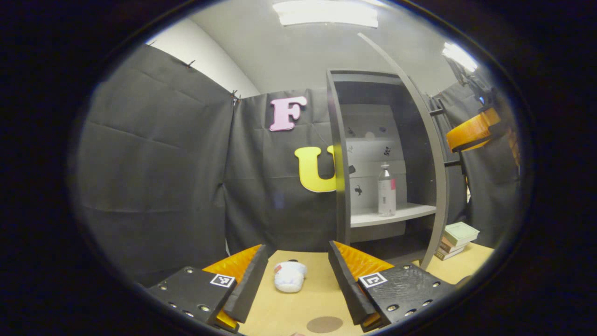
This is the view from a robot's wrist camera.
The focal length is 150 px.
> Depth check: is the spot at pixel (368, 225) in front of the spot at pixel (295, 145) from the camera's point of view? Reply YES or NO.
YES
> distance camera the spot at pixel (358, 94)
approximately 62.9 cm
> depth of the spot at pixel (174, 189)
approximately 59.2 cm
